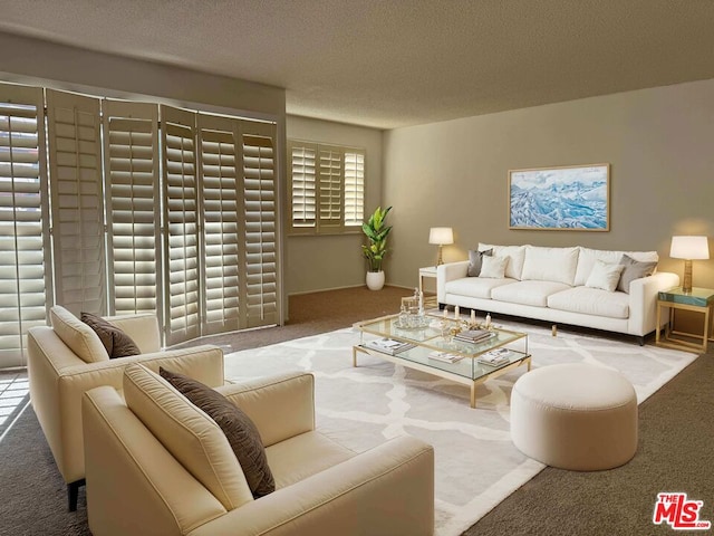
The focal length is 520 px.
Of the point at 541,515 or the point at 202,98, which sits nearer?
the point at 541,515

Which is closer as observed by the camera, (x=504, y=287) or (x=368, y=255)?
(x=504, y=287)

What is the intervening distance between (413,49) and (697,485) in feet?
11.7

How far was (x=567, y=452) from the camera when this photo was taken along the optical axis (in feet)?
8.74

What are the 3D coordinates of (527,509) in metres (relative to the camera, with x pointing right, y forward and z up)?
(0.75, 2.33, -1.07)

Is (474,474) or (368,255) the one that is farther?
(368,255)

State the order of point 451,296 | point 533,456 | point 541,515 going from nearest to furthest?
point 541,515 → point 533,456 → point 451,296

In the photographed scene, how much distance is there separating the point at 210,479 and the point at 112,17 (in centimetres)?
345

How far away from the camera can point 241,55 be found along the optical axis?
14.8ft

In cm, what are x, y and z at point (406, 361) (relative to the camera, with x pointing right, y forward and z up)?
(37, 388, -69)

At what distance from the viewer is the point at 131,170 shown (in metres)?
4.61

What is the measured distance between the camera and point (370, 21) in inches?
145

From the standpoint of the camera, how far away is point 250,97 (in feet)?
18.1

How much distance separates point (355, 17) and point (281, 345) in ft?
9.73

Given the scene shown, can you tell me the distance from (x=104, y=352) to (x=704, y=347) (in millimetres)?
5007

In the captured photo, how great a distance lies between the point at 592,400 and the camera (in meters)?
2.68

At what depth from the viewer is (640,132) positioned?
5.73 m

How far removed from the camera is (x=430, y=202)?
8086mm

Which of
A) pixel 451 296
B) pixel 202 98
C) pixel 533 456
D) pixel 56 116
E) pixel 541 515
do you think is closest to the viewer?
pixel 541 515

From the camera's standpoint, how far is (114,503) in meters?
1.69

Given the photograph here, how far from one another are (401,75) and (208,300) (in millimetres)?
2952

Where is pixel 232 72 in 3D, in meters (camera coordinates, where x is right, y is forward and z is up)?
(-1.20, 5.07, 1.90)

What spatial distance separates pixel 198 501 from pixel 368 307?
570 cm
